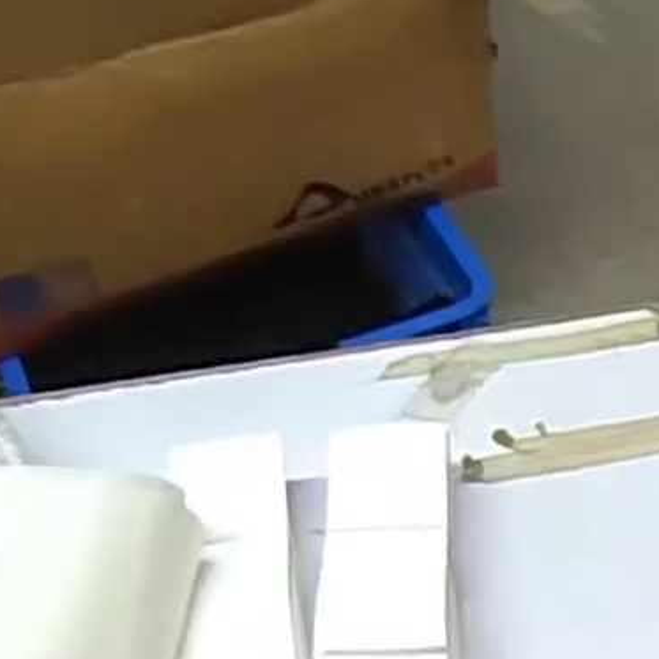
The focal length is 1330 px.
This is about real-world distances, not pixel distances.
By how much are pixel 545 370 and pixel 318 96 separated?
69.7cm

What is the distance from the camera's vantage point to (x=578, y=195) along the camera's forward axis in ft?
5.197

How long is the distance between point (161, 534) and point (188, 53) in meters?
0.730

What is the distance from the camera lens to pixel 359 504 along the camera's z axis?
34.6 centimetres

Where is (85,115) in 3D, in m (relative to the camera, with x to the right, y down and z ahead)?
(-0.181, -0.159, 1.003)

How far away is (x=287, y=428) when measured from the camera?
0.408 meters

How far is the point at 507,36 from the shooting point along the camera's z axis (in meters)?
1.623

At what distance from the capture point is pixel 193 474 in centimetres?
35.7

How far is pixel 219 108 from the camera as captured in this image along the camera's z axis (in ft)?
3.417

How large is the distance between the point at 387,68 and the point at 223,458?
77.0cm

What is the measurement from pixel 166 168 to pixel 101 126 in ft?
0.228

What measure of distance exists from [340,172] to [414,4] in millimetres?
155

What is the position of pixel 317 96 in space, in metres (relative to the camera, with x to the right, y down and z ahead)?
(-0.010, -0.187, 1.070)

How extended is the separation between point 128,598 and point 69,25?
0.781 m

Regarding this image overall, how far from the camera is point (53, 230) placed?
1055 millimetres

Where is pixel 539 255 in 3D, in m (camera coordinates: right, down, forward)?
(0.247, -0.087, 1.559)

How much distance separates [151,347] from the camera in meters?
1.143

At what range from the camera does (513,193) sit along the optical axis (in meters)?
1.563
